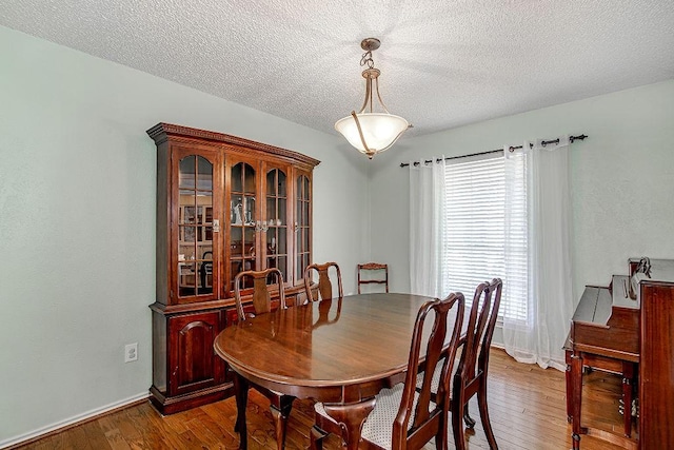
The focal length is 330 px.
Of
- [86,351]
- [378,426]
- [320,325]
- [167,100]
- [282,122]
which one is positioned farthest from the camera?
[282,122]

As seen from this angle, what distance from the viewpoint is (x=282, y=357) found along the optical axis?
4.65 ft

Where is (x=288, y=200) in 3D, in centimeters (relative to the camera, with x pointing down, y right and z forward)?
(-23, -47, 314)

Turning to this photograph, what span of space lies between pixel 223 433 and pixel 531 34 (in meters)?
3.19

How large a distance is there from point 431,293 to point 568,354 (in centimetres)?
198

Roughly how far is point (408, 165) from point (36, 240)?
3736 millimetres

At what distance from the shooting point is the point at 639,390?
5.45ft

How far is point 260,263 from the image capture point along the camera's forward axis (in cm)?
286

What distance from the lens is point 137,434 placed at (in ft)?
6.80

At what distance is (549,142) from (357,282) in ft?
9.04

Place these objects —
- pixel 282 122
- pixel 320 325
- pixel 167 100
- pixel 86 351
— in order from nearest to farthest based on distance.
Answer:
pixel 320 325 → pixel 86 351 → pixel 167 100 → pixel 282 122

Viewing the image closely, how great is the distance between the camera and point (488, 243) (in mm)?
3646

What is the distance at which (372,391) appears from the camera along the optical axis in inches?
50.8

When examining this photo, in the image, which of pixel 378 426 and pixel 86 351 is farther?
pixel 86 351

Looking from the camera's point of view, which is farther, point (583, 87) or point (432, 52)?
point (583, 87)

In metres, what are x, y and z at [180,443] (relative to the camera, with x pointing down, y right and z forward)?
(1.32, -0.95, 1.98)

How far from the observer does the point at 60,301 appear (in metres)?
2.16

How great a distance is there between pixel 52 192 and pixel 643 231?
15.0 ft

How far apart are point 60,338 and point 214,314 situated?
37.5 inches

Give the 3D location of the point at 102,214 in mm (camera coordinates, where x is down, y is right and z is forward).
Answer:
(-76, -1682, 2344)

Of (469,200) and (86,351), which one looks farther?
(469,200)

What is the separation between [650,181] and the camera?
2793mm

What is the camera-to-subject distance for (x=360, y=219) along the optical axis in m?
4.63
